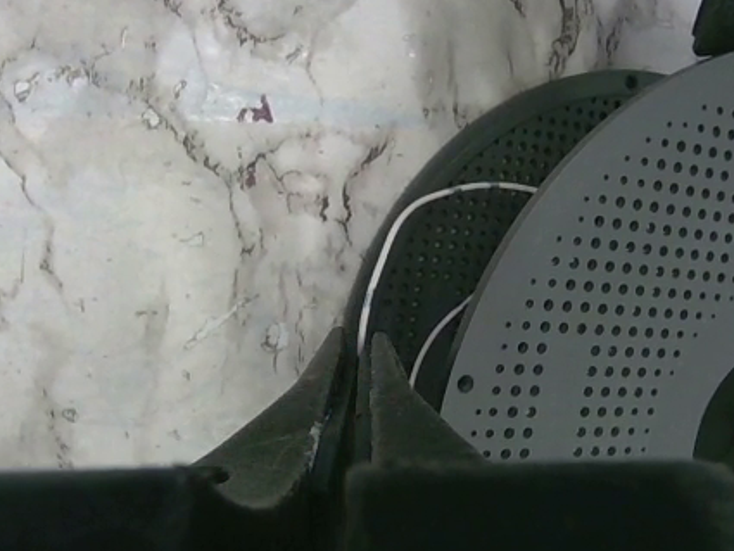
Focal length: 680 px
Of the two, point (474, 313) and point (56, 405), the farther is point (56, 405).
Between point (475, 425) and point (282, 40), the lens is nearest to point (475, 425).
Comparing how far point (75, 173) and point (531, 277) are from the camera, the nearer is point (531, 277).
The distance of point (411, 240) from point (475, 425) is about 6.9 cm.
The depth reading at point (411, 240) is 19.3 cm.
